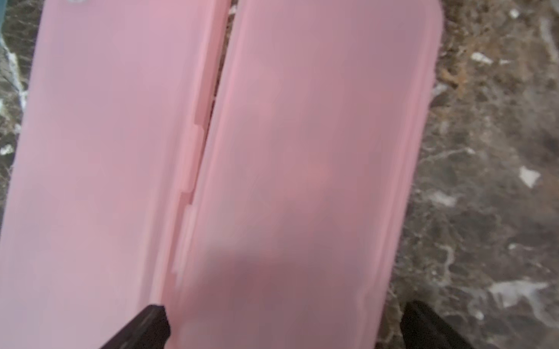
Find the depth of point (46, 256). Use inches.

4.1

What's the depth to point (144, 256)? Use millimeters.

98

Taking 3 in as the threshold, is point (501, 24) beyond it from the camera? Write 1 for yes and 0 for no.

1

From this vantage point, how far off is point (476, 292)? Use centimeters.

10.1

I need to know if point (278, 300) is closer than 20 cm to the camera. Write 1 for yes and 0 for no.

1

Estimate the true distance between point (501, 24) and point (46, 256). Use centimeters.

20.3

